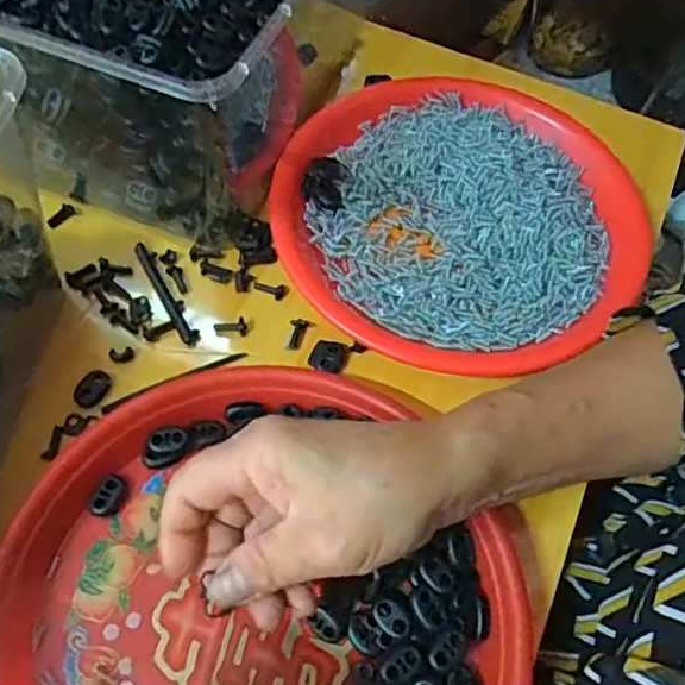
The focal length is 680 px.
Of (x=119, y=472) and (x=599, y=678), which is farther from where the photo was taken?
(x=119, y=472)

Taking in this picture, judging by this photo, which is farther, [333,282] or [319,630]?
[333,282]

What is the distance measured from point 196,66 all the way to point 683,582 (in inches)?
15.01

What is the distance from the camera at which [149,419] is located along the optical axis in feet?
1.14

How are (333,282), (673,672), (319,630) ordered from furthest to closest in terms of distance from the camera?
1. (333,282)
2. (319,630)
3. (673,672)

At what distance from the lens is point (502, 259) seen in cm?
41.4

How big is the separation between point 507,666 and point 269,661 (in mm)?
108

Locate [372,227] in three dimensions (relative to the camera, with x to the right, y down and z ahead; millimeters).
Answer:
(19, -73, 432)

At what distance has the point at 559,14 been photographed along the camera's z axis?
1.20 meters

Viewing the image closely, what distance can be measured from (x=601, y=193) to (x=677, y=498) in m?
0.20

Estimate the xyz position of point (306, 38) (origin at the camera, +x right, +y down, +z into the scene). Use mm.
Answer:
(-27, -230, 513)

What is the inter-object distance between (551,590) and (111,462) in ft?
0.76

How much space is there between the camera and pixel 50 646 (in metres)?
0.31

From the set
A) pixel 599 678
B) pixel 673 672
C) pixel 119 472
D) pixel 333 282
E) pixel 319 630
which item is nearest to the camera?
pixel 673 672

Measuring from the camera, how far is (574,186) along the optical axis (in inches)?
17.82

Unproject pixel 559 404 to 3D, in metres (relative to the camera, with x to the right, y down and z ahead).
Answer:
(0.091, 0.026, 0.282)

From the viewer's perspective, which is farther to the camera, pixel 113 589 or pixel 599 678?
pixel 113 589

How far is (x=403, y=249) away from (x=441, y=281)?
0.116 feet

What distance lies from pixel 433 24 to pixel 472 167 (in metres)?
1.00

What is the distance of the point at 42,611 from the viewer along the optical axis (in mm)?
314

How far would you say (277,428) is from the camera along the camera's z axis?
0.833ft

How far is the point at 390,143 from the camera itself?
0.46m

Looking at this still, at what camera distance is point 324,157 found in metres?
0.45
